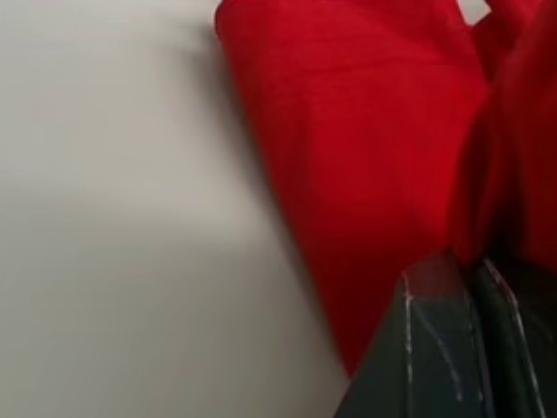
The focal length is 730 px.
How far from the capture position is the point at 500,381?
0.06 meters

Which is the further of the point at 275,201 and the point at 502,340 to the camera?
the point at 275,201

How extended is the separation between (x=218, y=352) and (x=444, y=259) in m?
0.04

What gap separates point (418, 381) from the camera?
0.201 ft

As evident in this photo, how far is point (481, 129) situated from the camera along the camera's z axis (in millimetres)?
90

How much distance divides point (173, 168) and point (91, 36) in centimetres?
3.3

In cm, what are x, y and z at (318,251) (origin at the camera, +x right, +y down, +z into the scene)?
(0.7, 0.7, 12.0)

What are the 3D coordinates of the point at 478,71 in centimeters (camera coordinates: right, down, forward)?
(4.2, -2.9, 15.1)

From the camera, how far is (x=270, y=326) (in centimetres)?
11.9

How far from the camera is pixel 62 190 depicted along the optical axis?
12.4 cm

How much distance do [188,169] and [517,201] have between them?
7.0 centimetres

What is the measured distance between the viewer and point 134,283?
0.12m

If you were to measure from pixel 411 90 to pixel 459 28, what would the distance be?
0.03m

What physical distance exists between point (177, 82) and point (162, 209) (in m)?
0.03

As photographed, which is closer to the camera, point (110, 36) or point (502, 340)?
point (502, 340)

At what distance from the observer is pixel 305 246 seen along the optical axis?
0.403 ft

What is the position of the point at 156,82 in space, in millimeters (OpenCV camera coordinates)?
(-23, -24, 143)

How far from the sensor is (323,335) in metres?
0.12

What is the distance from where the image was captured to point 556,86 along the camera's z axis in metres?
0.07

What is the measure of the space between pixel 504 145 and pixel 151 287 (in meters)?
0.06
